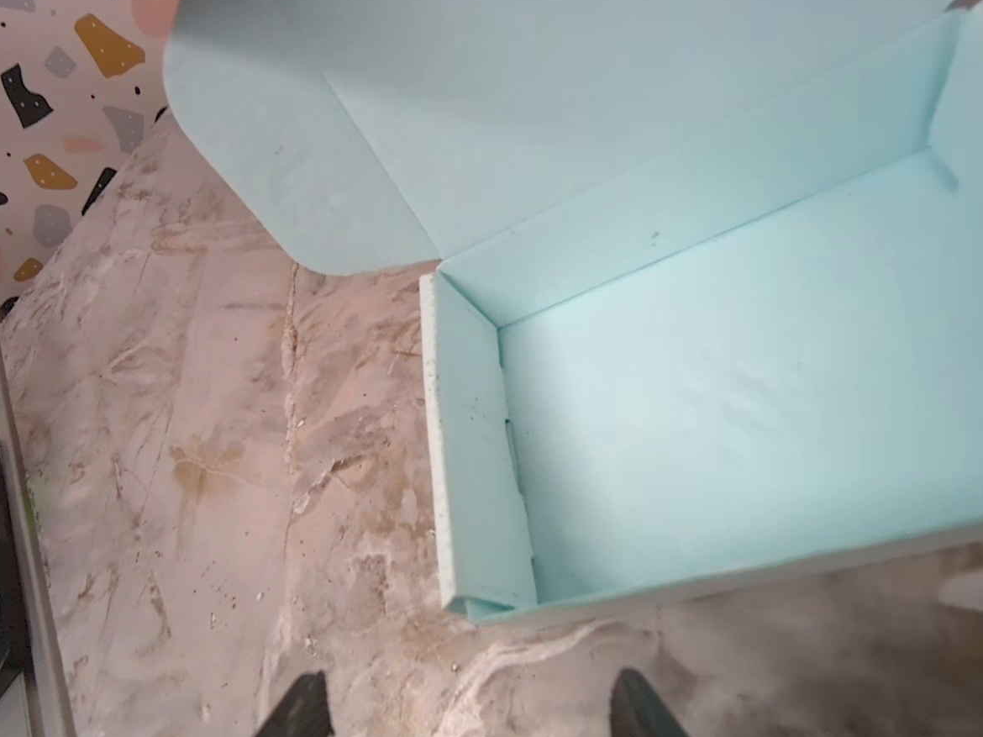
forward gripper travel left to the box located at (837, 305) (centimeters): 8.8
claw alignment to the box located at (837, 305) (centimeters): right 10.6, up 3.3
